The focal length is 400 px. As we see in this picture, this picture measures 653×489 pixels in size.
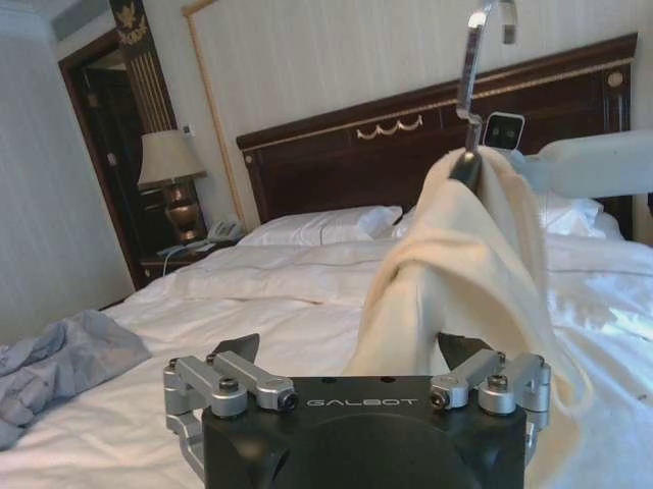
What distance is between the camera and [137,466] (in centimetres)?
63.3

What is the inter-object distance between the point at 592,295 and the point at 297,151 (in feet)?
5.633

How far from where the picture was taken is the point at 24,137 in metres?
2.908

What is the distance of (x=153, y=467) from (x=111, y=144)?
10.807 feet

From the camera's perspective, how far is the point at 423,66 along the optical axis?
1.821 m

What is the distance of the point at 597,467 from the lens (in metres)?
0.499

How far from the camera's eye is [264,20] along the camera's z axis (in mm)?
2136

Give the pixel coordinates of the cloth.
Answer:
[480, 265]

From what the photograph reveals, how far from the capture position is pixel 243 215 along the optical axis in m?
2.630

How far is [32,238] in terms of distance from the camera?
291.7 centimetres

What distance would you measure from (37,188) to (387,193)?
8.606ft

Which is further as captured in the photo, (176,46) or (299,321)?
(176,46)

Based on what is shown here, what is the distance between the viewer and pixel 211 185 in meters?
2.696

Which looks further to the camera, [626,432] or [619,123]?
[619,123]

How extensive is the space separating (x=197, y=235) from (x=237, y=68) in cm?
105.6

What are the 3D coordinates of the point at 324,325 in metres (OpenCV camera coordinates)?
(-0.009, 0.184, 0.996)

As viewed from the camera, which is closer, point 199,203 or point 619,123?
point 619,123

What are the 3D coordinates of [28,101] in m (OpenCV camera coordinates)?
(-2.213, -1.105, 2.937)
